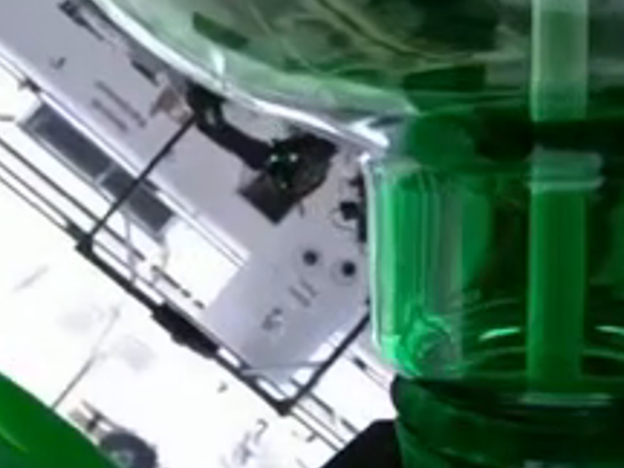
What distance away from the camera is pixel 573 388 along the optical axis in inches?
3.07

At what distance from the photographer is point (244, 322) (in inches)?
194.45

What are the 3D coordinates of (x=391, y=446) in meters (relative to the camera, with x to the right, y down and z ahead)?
(0.008, 0.022, 0.095)

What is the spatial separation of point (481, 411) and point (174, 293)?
192.97 inches

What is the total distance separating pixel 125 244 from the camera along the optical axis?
4.954 metres

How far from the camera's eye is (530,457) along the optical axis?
7.9 cm

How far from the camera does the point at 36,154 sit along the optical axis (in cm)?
516.2

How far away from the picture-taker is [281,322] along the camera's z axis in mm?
4978

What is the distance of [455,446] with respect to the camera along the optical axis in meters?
0.081

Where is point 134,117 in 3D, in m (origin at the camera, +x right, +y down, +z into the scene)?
(-0.927, -0.617, 5.314)

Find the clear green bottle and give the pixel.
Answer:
(538, 128)

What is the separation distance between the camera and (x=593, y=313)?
0.078 m
